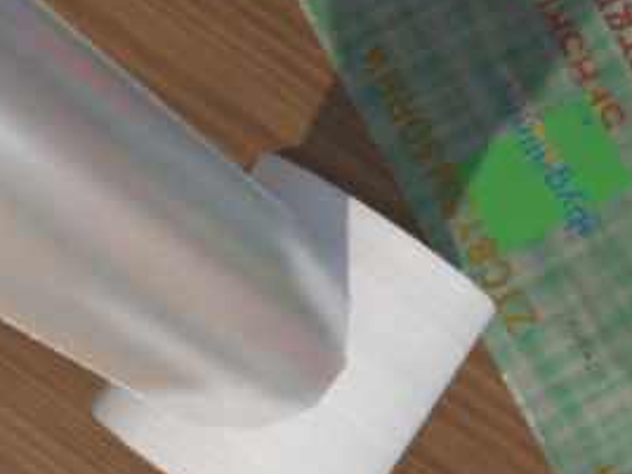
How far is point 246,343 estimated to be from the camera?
346 mm

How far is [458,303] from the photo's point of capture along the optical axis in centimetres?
38.6

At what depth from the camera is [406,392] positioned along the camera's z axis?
386mm

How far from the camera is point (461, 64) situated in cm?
56.8
